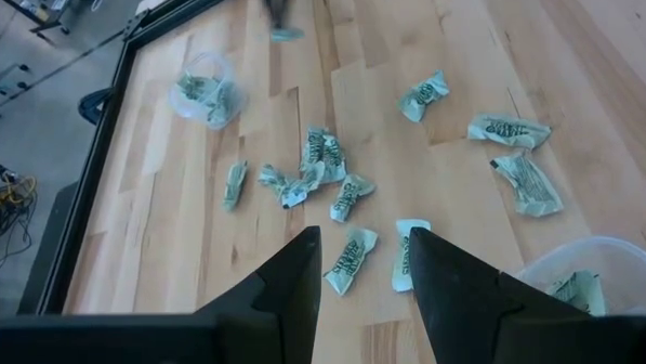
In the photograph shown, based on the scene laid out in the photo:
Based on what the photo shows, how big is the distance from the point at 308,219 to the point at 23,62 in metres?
4.64

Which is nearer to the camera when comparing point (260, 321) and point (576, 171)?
point (260, 321)

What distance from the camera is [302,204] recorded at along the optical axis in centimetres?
35.3

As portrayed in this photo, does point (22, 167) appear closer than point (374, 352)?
No

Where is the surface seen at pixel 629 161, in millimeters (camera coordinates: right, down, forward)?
(215, -14, 236)

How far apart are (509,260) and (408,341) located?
0.308ft

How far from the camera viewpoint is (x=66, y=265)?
48.0cm

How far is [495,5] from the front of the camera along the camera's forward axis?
13.65 inches

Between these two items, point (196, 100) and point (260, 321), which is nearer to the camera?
point (260, 321)

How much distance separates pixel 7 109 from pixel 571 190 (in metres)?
4.61

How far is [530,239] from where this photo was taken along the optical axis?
0.24m

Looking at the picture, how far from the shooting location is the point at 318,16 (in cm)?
47.2

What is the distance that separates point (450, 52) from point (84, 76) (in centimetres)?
346.3

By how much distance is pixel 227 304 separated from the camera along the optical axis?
0.202ft

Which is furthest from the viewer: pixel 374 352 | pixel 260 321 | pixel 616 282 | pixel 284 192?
pixel 284 192

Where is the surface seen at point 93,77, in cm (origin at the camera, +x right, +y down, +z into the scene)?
(-187.0, -85.2, 288.8)

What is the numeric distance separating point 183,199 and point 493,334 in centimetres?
43.1

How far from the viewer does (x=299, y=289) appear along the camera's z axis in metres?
0.07

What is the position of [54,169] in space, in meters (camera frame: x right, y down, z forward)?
(-1.896, -0.088, 2.512)

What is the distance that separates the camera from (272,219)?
363mm

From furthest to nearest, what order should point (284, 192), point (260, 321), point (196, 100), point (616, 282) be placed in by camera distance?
point (196, 100)
point (284, 192)
point (616, 282)
point (260, 321)

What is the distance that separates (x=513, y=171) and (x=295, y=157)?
0.701 feet

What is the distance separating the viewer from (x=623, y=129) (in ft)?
0.81
